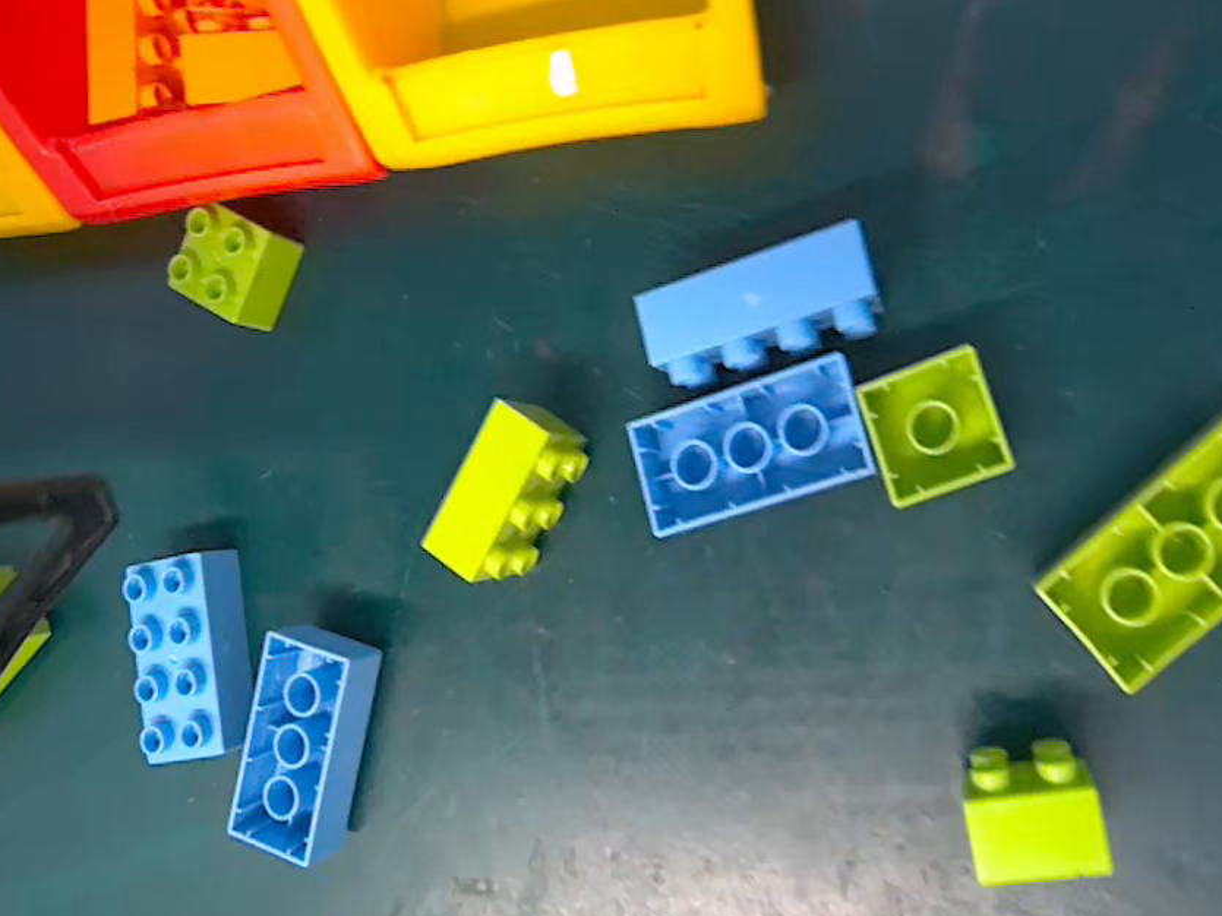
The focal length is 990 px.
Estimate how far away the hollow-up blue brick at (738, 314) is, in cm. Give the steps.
Physical size ≈ 6.4 cm
Endpoints: (644, 344), (873, 273)
Size in the image = √((873 - 644)² + (344 - 273)²) = 240 px
Depth = focal length × physical size / size in the image = 990 × 6.4 / 240 = 26.4 cm
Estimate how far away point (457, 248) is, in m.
0.328
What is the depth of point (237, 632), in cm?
34.2
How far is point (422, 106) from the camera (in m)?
0.286
